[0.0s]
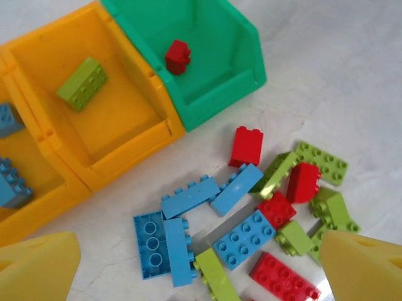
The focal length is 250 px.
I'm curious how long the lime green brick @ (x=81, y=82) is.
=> 6.3 centimeters
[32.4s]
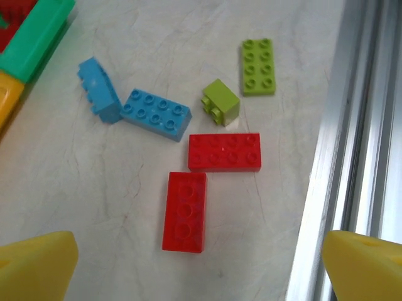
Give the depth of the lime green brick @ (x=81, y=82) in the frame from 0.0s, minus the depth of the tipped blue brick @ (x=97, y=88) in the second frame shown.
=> 5.7 centimeters
